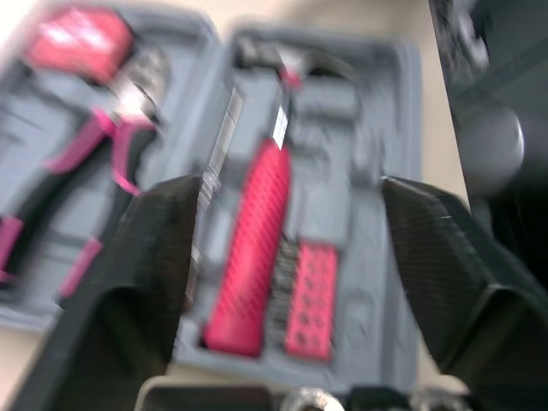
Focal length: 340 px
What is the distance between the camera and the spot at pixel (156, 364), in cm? 6.9 centimeters
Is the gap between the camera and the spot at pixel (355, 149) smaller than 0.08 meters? nope
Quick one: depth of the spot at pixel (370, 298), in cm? 15.5 centimeters
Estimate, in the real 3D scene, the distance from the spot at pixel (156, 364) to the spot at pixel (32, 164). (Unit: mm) 178 millimeters
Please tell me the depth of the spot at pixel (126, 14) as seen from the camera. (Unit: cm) 21.3 centimeters
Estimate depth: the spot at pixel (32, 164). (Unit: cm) 19.3 centimeters
